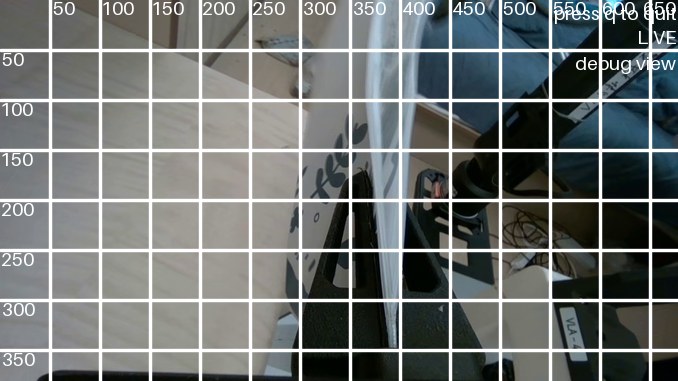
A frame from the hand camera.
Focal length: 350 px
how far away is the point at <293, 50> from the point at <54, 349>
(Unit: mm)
Close to 1732 mm.

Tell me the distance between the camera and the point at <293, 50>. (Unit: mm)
Depth: 1716 mm.

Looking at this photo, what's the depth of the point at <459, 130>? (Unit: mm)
1484 mm, roughly.

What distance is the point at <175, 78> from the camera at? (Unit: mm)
About 343 mm from the camera.

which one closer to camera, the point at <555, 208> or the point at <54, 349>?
It looks like the point at <54, 349> is nearer.

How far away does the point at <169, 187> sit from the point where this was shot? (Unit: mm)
277 mm from the camera.

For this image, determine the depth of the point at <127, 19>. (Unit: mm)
Estimated at 343 mm.

